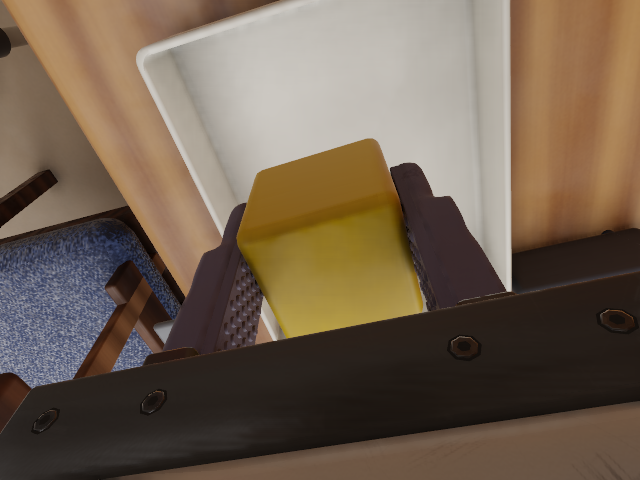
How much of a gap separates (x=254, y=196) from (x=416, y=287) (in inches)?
2.43

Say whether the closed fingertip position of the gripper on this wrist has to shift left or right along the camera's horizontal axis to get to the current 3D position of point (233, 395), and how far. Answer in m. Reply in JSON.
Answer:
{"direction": "left", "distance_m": 0.017}

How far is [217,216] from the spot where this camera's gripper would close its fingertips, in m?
0.114

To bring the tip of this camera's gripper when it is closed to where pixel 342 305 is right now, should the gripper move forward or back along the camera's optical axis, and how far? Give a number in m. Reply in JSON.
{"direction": "back", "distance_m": 0.023}

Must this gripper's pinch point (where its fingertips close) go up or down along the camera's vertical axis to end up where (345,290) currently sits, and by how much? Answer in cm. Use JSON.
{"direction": "down", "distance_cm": 2.9}

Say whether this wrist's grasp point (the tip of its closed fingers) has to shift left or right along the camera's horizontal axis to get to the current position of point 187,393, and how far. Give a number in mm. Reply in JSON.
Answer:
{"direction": "left", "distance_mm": 25}

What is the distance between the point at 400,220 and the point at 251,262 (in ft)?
0.151

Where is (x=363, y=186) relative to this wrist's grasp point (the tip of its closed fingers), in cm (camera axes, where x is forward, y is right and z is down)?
(-3.7, 1.0, -0.3)

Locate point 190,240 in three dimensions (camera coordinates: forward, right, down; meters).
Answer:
(0.313, -0.103, 0.000)

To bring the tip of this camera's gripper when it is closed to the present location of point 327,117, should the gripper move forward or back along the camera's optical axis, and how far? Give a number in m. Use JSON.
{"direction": "forward", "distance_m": 0.103}

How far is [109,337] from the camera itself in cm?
49.3

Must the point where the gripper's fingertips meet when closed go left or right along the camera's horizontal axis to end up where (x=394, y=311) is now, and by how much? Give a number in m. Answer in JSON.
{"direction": "right", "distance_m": 0.022}

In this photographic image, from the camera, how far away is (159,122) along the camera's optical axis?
10.26 inches

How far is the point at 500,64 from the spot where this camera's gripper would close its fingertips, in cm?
12.5

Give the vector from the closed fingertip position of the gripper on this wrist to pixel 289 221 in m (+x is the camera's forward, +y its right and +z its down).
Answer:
(-0.039, -0.012, 0.008)

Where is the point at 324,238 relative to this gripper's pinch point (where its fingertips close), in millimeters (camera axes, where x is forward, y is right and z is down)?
(-38, -2, 13)

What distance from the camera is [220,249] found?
12.5cm

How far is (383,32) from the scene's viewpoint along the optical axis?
0.749 ft

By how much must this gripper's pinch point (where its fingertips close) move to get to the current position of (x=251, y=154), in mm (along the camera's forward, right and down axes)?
(117, -50, -45)

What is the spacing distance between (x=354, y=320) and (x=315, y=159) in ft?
0.195
